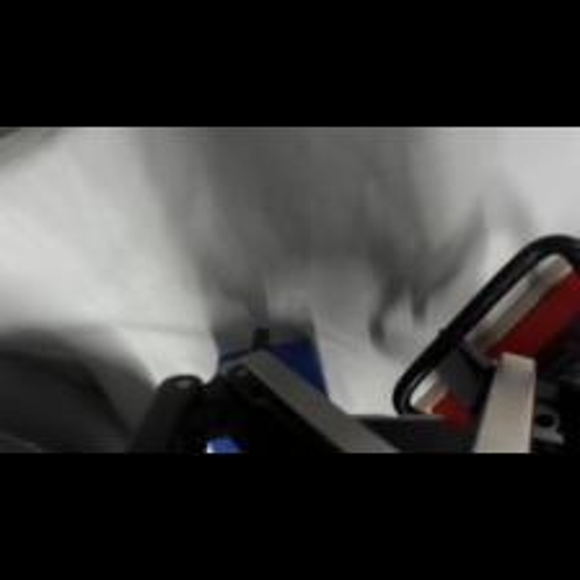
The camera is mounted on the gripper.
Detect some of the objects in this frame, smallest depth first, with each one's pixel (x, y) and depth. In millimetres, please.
black wire basket: [519, 267]; 126 mm
red book: [545, 317]; 169 mm

